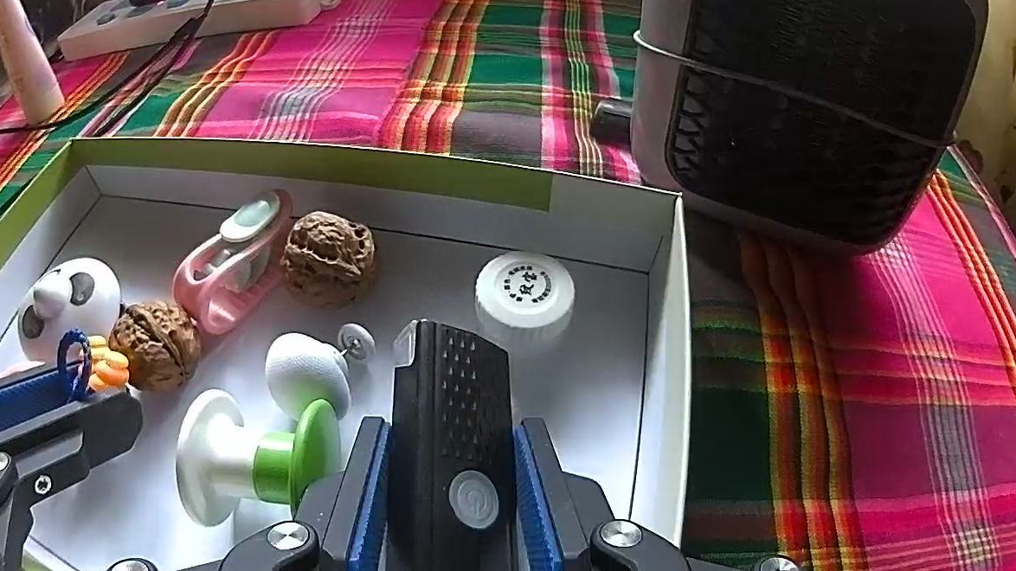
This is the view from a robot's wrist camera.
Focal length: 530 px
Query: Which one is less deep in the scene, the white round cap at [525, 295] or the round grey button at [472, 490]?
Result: The round grey button.
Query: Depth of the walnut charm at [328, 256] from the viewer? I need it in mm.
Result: Approximately 144mm.
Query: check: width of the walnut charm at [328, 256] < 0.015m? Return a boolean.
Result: False
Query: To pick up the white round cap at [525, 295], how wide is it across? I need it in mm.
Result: Approximately 26mm.
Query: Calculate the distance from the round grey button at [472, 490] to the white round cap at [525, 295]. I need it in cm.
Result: Approximately 5.6cm.
